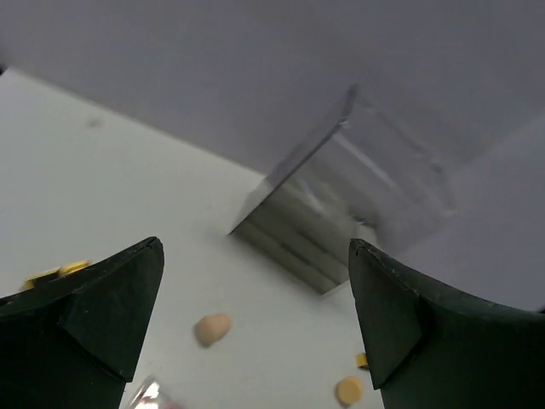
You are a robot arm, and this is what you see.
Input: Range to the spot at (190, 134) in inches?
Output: 29.1 inches or so.
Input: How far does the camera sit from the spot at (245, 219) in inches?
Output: The depth is 25.2 inches.
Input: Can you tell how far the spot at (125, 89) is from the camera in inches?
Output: I'd say 25.3 inches.
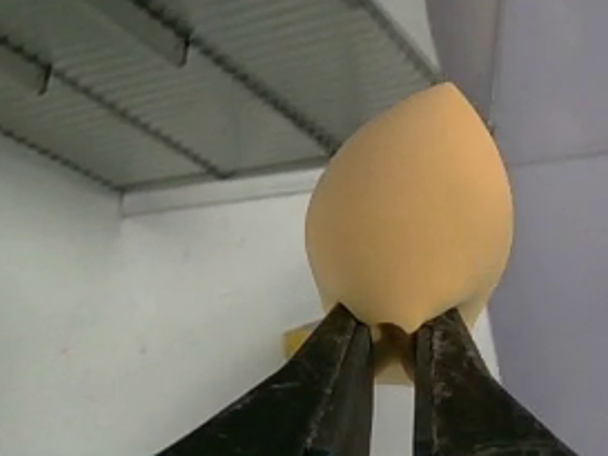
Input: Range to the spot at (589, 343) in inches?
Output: 27.7 inches or so.
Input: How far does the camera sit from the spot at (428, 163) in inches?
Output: The depth is 5.5 inches.
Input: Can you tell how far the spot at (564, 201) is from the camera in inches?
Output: I'd say 27.0 inches.
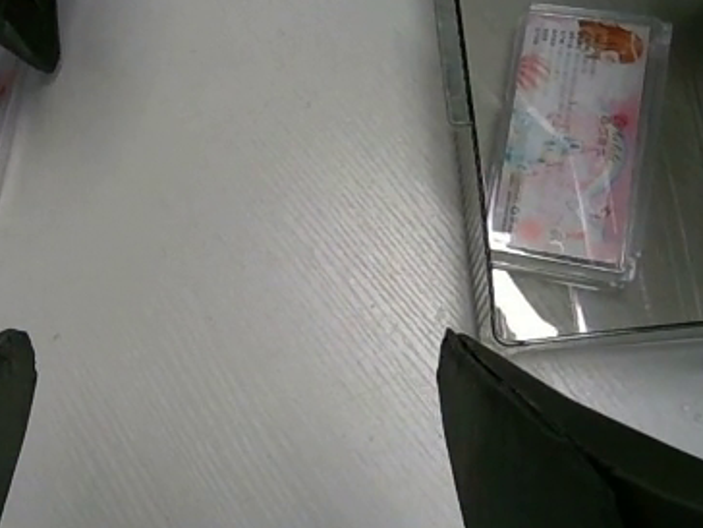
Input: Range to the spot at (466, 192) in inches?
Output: 13.3 inches or so.
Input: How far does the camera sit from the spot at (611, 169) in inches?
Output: The depth is 12.6 inches.
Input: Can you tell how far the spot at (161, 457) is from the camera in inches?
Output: I'd say 12.5 inches.
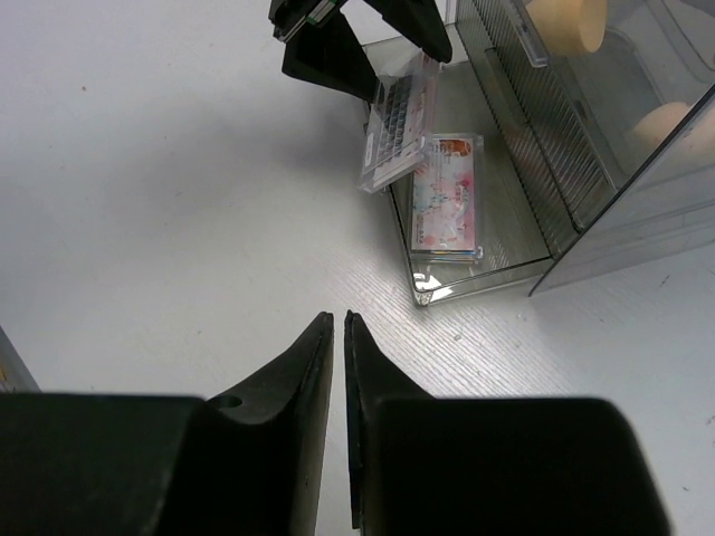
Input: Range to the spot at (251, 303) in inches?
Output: 15.0 inches or so.
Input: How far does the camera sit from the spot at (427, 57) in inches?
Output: The depth is 11.5 inches.
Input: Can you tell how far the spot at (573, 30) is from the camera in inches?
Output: I'd say 10.4 inches.
